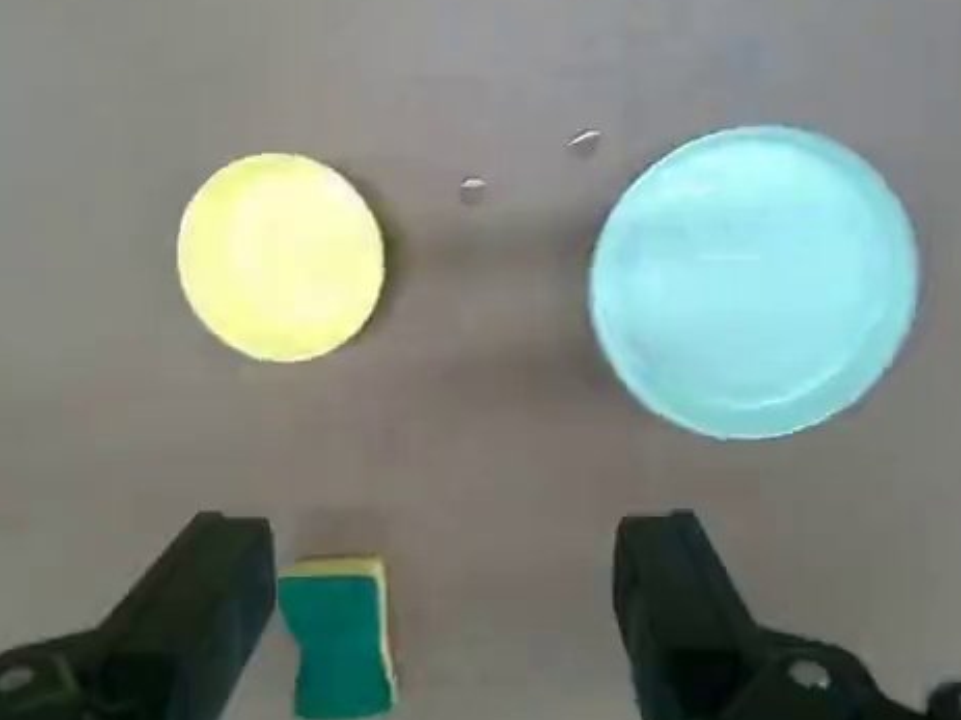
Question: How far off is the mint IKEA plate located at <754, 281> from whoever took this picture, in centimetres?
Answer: 47.6 centimetres.

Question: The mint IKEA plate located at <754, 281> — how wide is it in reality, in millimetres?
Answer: 187 millimetres.

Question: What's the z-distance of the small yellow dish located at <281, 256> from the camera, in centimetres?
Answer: 49.2 centimetres.

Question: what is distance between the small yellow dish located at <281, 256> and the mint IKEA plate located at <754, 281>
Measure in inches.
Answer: 11.3 inches.

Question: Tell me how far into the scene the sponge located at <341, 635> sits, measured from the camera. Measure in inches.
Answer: 20.3 inches.

